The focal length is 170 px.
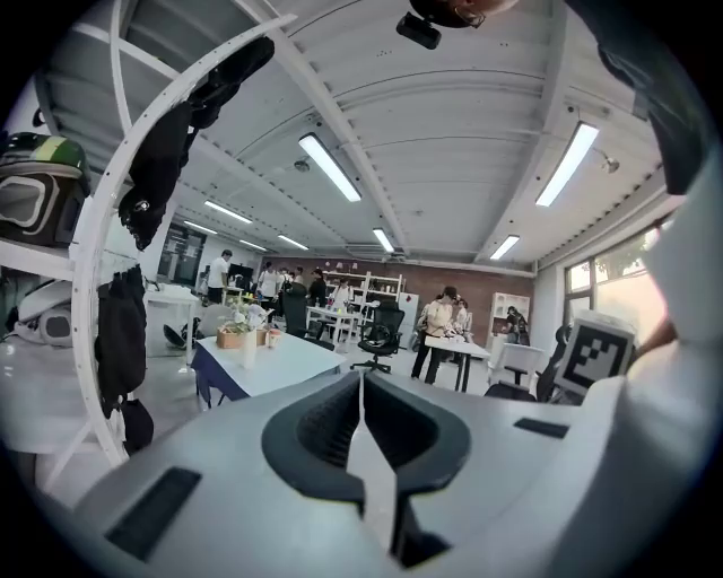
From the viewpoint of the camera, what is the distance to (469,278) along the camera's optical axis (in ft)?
14.936

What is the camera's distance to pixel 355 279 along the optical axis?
5.423 meters

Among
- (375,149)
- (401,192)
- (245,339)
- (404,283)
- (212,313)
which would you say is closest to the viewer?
(245,339)

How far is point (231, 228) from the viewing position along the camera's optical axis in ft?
15.908

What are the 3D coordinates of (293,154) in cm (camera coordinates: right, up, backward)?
(-96.6, 194.7, -198.5)

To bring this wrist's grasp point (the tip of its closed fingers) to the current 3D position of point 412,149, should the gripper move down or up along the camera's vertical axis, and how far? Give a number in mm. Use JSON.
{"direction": "up", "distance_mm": 1721}

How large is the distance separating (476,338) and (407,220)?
12.288 feet

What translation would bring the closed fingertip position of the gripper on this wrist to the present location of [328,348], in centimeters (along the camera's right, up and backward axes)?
(-40.3, -67.6, -190.2)

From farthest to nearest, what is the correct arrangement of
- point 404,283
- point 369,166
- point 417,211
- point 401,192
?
point 404,283 > point 417,211 > point 401,192 > point 369,166

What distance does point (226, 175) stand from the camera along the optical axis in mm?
2421

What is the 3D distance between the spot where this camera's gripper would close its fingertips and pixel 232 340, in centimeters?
110.1

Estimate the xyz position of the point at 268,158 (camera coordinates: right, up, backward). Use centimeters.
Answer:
(-142.6, 202.8, -207.5)

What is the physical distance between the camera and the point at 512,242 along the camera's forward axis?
244.7 cm

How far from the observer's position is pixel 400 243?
13.923 feet

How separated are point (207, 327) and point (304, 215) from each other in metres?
3.343

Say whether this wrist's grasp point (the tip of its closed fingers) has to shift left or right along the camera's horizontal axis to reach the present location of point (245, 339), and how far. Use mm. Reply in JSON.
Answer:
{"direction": "left", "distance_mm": 547}

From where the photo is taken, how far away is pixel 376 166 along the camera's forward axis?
2.080 metres

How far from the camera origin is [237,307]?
679 mm

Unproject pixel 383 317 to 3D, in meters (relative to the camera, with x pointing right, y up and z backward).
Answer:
(0.384, -0.480, -2.796)

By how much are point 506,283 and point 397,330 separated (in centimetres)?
403.4

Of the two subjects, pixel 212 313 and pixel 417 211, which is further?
pixel 417 211

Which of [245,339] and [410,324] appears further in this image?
[410,324]

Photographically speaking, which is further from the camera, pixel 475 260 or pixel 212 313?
pixel 475 260

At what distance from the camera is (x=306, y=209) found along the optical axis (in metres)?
3.689

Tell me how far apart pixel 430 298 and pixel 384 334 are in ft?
9.484

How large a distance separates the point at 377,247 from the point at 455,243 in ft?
7.212

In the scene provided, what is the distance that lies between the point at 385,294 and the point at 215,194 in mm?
5259
